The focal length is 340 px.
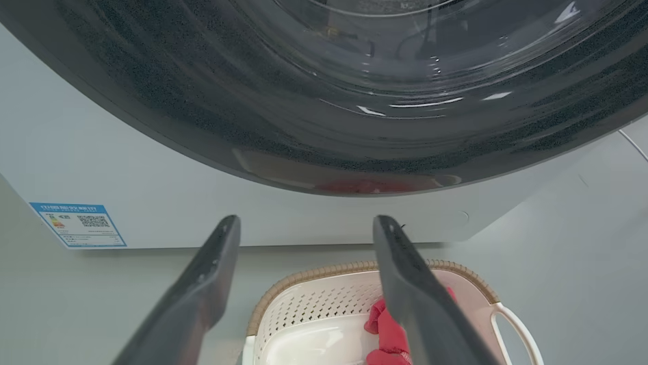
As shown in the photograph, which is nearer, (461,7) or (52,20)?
(52,20)

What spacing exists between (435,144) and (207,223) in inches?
10.43

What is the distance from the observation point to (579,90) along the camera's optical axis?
266mm

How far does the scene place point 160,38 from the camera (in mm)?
191

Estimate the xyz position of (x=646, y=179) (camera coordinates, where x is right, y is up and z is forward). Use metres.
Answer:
(1.129, 0.011, 1.172)

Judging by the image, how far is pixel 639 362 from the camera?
0.671m

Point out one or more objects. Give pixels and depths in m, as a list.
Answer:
- basket (304, 352): 0.409 m

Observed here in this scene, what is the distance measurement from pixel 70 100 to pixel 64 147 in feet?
0.200

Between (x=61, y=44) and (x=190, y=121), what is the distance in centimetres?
8.0

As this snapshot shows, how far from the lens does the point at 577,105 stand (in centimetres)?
27.3

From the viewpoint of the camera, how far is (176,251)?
48.2 cm

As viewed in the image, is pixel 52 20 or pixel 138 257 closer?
pixel 52 20

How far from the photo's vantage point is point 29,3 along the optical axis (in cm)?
15.8

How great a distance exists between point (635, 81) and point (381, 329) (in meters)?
0.327

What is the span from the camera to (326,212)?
1.303 ft

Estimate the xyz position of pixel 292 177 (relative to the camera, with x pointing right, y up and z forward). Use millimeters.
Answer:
(-25, 4, 275)

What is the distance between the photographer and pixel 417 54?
0.260 meters

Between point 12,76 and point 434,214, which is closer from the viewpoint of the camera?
point 12,76
